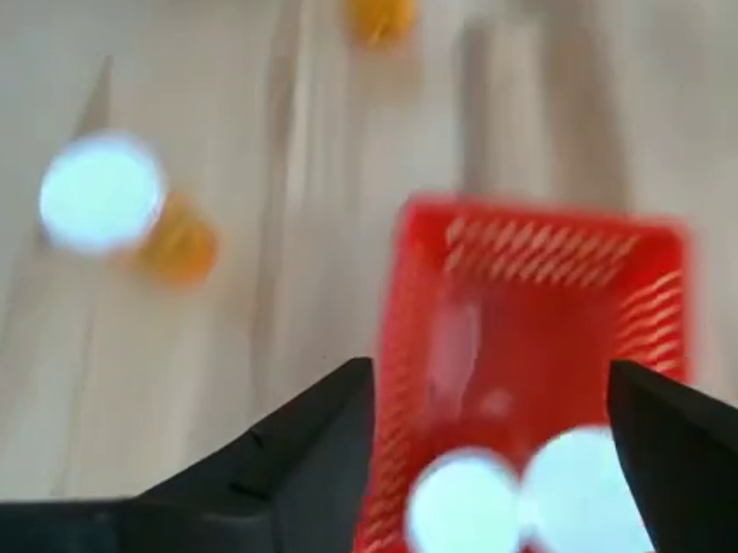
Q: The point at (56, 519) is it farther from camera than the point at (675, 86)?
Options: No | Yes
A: No
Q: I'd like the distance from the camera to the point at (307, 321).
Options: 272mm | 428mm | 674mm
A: 272mm
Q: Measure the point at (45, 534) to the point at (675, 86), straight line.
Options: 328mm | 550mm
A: 328mm
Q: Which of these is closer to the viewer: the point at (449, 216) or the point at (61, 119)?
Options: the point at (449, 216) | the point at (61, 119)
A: the point at (449, 216)
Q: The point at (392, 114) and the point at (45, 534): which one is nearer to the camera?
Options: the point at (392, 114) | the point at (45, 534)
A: the point at (45, 534)
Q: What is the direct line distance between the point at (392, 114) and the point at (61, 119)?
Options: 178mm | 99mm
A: 178mm
